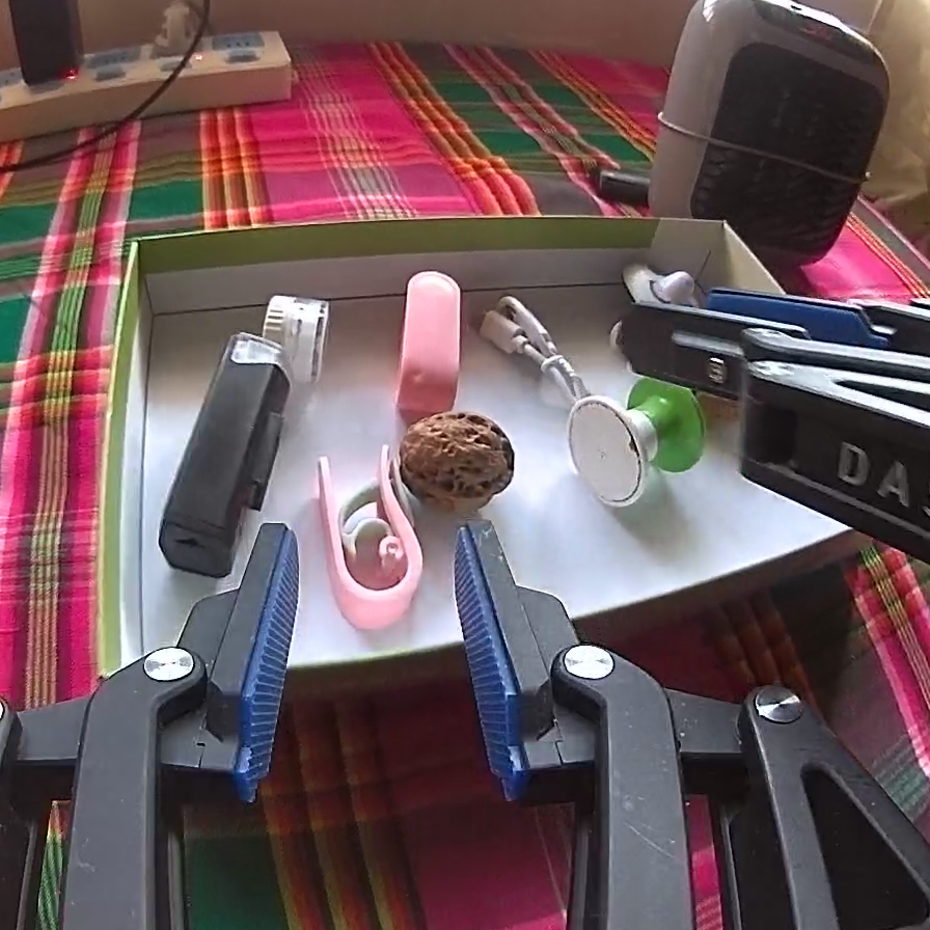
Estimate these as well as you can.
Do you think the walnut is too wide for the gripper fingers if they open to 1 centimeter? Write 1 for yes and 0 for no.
1
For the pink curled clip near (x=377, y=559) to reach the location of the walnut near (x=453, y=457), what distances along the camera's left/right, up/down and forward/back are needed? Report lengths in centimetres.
right 1.9; up 2.5; forward 0.6
